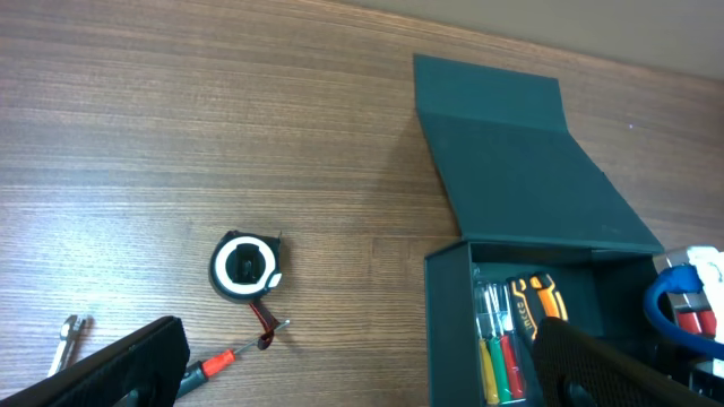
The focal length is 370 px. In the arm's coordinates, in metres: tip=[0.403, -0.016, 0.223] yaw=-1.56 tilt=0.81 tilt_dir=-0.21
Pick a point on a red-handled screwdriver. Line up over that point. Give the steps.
Red-handled screwdriver: at (199, 372)
Going straight down, the gripper lands at: (300, 330)
Gap right in the image: about -0.075 m
Gap up in the image: about -0.031 m
Image right, in the arm's axes = (cos(yaw), sin(yaw)) = (cos(-1.56), sin(-1.56)) = (0.011, -1.000)
Image up, in the arm's axes = (-sin(yaw), cos(yaw)) = (1.000, 0.011)
Move = gap right * image right + gap up * image up = -0.075 * (0.011, -1.000) + (-0.031) * (1.000, 0.011) = (-0.032, 0.075) m
Goal = tip + move = (0.403, -0.016) + (-0.032, 0.075) = (0.371, 0.059) m
Distance to move = sqrt((-0.032)^2 + 0.075^2) = 0.082 m
Lined up already (within 0.02 m)? 0.082 >= 0.02, so no
